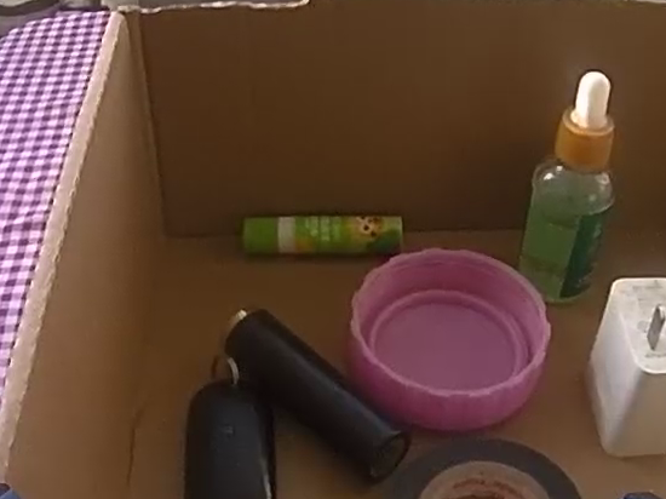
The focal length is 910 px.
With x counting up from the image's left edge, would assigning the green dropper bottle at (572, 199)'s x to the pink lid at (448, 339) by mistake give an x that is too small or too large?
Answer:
Too large
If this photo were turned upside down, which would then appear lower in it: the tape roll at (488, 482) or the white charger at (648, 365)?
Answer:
The white charger
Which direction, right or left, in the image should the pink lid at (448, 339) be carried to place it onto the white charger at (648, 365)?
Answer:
Right
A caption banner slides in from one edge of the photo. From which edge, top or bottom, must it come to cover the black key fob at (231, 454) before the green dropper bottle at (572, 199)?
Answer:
Bottom
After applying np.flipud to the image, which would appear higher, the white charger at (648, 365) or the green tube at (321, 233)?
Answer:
The white charger
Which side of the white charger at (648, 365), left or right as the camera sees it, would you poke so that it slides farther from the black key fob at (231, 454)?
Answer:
Left
